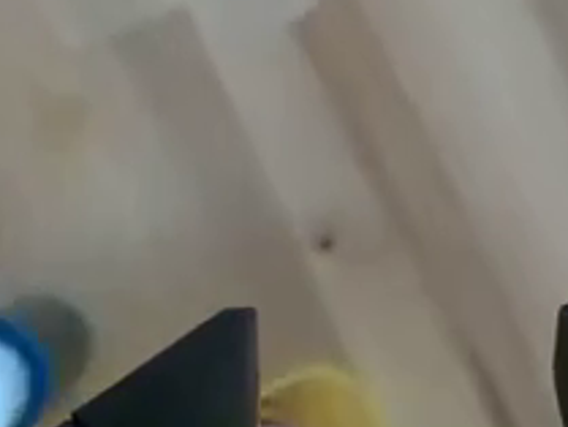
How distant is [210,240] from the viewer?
0.994 ft

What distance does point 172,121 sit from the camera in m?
0.303

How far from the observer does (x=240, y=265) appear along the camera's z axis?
303mm

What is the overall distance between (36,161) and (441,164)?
0.138 metres

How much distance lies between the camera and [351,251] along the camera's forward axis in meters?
0.306

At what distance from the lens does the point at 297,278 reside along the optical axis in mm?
304

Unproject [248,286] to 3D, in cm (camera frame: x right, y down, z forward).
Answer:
(-1.1, 2.5, 30.3)

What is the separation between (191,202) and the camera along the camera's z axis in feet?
0.993

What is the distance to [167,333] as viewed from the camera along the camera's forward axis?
0.301 metres

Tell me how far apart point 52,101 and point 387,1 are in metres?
0.119

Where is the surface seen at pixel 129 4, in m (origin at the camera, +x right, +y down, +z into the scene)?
(-0.052, -0.071, 0.303)

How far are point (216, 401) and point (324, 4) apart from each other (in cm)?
24.4

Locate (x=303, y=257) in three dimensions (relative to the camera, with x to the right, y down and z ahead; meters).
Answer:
(0.007, 0.015, 0.305)

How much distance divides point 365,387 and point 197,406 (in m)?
0.233

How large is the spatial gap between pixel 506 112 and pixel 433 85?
0.093 feet

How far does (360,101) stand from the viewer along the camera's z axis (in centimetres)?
30.7

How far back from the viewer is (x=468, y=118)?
30.9 cm

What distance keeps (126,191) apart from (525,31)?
151 millimetres
